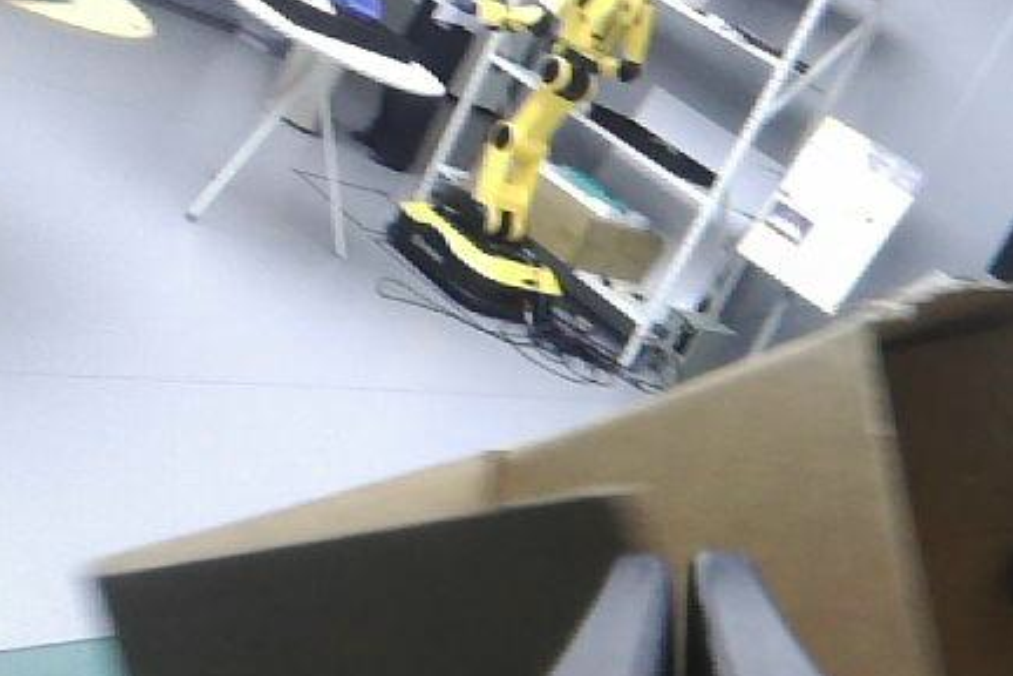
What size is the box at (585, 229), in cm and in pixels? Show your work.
Actual size ≈ 59.5 cm
Endpoints: (533, 200), (649, 266)
Apparent size = sqrt((649 - 533)^2 + (266 - 200)^2) = 133 px
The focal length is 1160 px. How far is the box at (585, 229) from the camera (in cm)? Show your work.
Distance from the camera = focal length * actual size / apparent size = 1160 * 59.5 / 133 = 518.9 cm
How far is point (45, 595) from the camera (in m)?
1.92
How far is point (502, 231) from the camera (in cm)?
470.7
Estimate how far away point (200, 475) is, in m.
2.45
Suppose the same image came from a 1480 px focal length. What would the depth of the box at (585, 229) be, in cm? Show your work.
Distance from the camera = focal length * actual size / apparent size = 1480 * 59.5 / 133 = 662.1 cm
